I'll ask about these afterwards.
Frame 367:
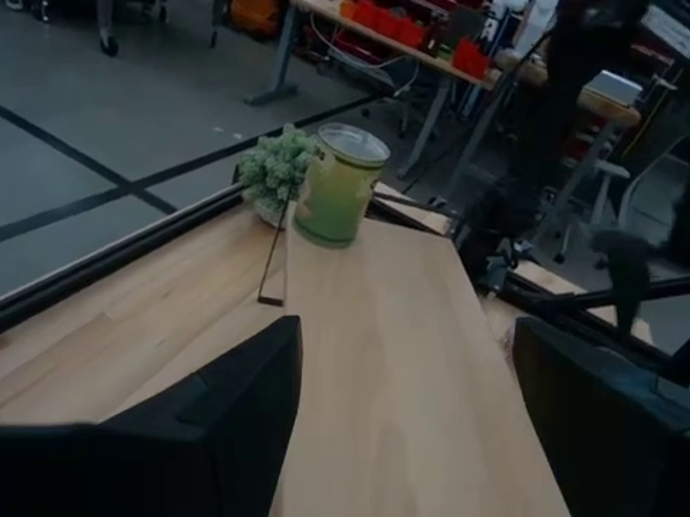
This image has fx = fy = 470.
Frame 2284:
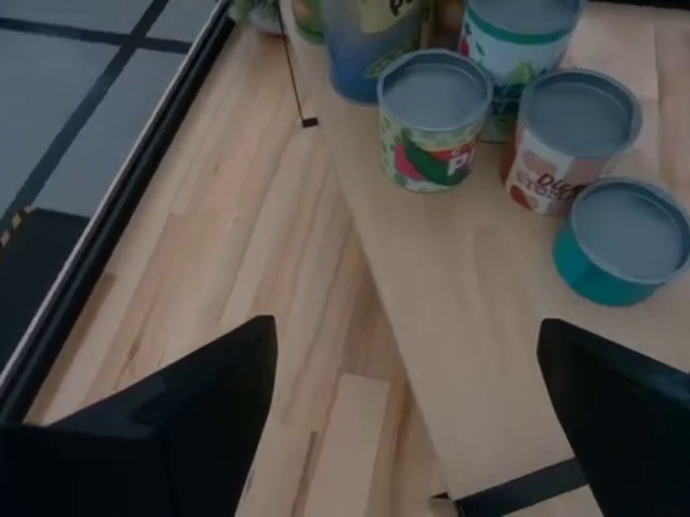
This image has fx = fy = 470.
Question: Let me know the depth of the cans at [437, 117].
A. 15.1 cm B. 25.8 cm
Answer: B. 25.8 cm

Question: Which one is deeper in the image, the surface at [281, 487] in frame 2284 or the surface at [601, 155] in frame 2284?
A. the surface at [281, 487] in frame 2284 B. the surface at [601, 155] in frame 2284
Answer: A. the surface at [281, 487] in frame 2284

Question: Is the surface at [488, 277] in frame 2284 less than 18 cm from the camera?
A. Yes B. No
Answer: B. No

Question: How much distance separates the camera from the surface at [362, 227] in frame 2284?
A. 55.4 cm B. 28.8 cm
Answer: B. 28.8 cm

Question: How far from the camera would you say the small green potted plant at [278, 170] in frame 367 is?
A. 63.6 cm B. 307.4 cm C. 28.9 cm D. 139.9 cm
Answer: A. 63.6 cm

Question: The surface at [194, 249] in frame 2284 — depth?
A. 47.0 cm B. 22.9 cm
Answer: A. 47.0 cm

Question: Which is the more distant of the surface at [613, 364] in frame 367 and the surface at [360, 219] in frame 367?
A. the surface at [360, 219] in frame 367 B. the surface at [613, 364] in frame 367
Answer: A. the surface at [360, 219] in frame 367

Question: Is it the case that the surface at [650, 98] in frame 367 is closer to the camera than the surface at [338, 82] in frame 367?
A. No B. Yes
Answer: B. Yes

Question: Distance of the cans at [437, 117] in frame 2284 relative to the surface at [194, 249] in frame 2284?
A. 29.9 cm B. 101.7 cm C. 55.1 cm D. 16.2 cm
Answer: A. 29.9 cm

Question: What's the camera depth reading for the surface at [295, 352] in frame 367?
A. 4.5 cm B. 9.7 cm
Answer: B. 9.7 cm

